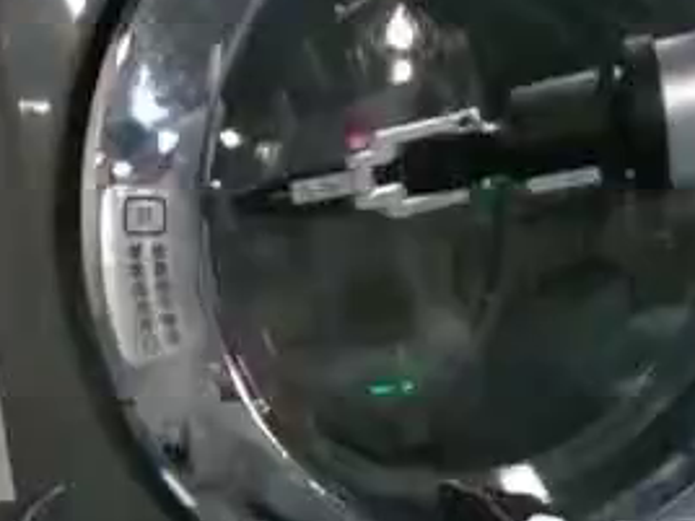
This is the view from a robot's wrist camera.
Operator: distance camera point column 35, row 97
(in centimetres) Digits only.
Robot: 50.7
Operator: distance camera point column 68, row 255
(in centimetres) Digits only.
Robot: 50.7
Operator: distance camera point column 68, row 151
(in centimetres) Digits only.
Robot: 50.8
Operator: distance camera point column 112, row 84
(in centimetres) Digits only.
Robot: 49.8
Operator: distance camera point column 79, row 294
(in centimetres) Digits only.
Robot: 50.7
